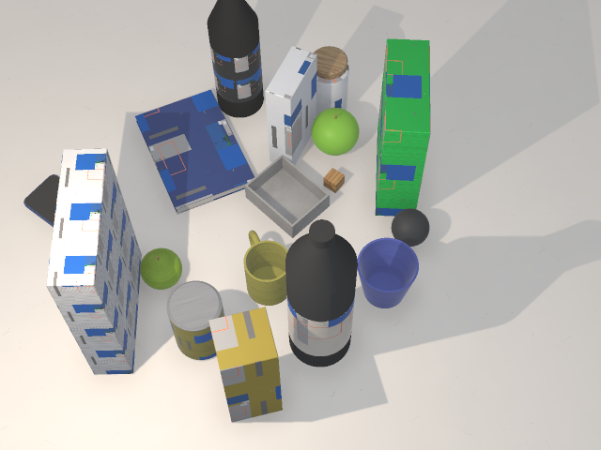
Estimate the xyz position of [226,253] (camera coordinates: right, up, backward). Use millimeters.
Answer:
(-111, -43, -1433)

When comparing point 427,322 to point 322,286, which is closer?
point 322,286

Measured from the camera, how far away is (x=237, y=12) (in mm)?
1372

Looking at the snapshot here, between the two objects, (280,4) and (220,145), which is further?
(280,4)

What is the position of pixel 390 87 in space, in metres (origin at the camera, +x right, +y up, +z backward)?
(0.123, 0.188, -1.306)

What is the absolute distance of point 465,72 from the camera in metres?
1.600

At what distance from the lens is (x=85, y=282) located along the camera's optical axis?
1096 millimetres

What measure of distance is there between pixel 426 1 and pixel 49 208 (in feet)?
2.434

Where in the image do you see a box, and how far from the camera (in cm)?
(291,105), 136.5 cm

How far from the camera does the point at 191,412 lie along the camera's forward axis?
4.297ft

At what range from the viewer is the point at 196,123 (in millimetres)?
1535

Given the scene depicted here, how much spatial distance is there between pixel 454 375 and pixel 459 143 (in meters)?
0.394

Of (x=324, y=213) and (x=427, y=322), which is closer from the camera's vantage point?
(x=427, y=322)

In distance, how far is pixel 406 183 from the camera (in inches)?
54.27

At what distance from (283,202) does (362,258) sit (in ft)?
0.619

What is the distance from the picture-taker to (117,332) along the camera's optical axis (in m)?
1.231

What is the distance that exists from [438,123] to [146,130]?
47.1 centimetres

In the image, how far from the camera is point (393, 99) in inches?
51.01
